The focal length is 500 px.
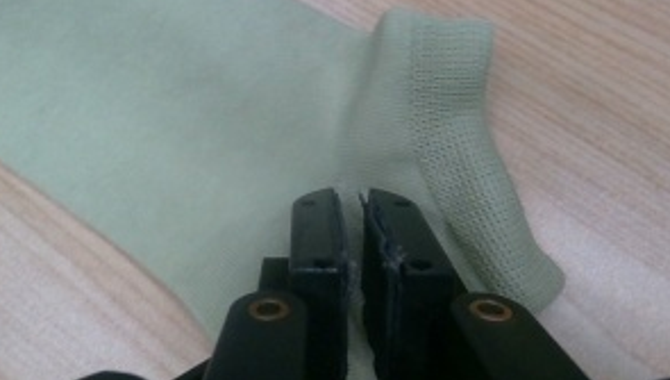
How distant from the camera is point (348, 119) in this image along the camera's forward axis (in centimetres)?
10.1

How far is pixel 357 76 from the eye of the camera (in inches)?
4.16

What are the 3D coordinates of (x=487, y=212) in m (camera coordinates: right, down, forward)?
(0.029, 0.004, 0.095)

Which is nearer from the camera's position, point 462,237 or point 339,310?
point 339,310

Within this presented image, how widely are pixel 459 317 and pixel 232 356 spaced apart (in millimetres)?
32

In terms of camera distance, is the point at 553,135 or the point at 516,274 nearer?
the point at 516,274

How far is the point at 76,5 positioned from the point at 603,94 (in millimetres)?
137

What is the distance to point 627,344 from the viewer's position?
0.367 ft

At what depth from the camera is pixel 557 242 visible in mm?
117

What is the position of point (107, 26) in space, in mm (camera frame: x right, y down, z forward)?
(-58, -42, 123)

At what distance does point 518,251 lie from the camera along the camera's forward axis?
0.095 metres

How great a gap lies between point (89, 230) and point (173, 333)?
0.105 ft

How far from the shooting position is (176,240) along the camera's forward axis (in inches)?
4.41

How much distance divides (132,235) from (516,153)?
94 millimetres

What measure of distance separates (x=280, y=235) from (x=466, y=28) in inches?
2.22

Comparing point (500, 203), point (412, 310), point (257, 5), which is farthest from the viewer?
point (257, 5)

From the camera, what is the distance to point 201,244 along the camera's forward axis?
9.7cm

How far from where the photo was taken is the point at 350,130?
0.328 ft

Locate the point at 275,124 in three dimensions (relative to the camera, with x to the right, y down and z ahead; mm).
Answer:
(-12, -14, 102)

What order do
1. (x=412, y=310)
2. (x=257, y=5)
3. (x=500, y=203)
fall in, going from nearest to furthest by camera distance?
(x=412, y=310)
(x=500, y=203)
(x=257, y=5)

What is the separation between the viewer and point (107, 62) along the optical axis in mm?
116
